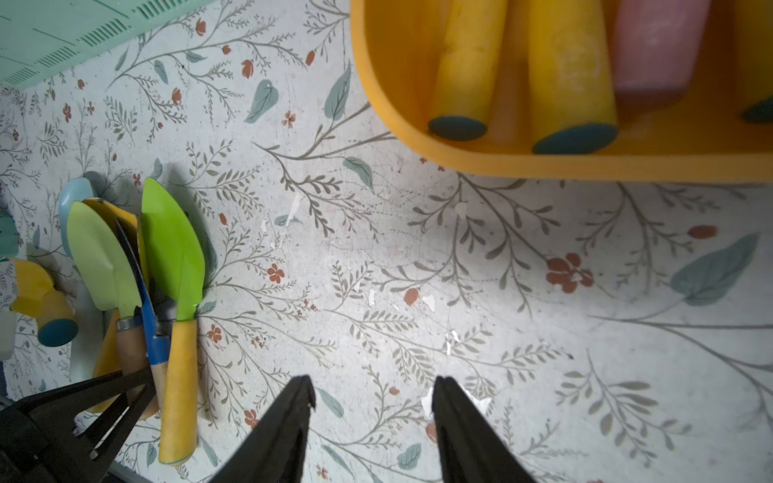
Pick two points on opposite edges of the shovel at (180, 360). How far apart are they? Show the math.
Actual size ~ 19.8 cm
Endpoints: (169, 195), (188, 458)
Size in pixels = sqrt((188 - 169)**2 + (458 - 195)**2) = 264 px
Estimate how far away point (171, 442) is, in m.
0.21
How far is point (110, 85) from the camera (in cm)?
25.4
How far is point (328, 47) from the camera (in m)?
0.17
